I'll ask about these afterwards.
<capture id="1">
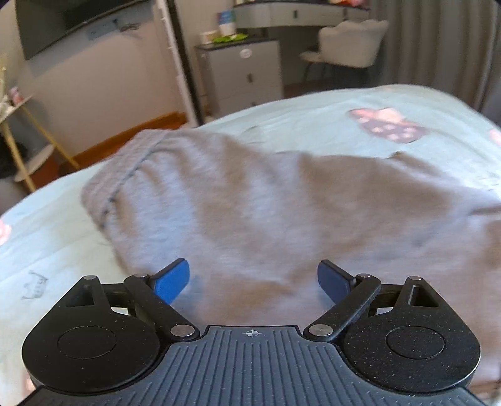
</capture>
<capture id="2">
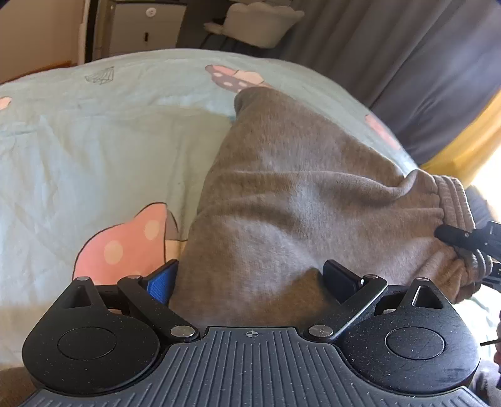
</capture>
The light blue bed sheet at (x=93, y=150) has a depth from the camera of 18.7 cm.
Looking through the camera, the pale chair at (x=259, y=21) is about 91.7 cm away.
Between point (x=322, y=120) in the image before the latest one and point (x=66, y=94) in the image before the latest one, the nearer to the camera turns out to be point (x=322, y=120) in the image before the latest one.
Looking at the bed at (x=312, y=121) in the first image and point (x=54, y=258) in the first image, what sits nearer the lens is point (x=54, y=258) in the first image.
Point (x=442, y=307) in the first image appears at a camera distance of 6.0 cm.
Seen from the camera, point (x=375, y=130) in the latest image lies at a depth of 50.7 cm.
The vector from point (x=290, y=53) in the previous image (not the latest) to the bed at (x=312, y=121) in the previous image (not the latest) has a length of 112.2 cm.
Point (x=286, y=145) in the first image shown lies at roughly 32.2 cm from the camera.
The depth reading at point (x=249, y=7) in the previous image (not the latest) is 91.4 cm.
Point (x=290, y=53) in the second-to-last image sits 116.1 cm from the camera.
